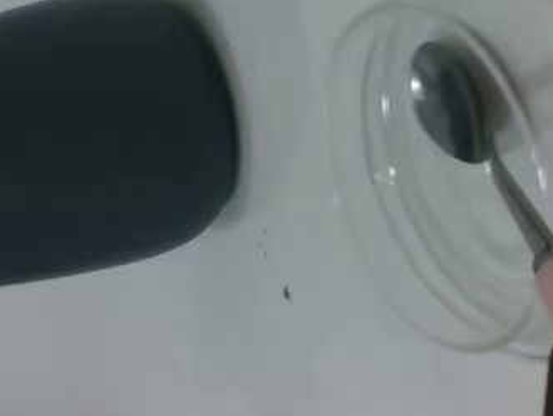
The point at (185, 113) or the point at (466, 59): which one is nearer the camera?

the point at (466, 59)

farther from camera: the point at (108, 197) or the point at (32, 359)?

The point at (32, 359) is more distant.

depth of the point at (453, 173)

24.0cm or so.

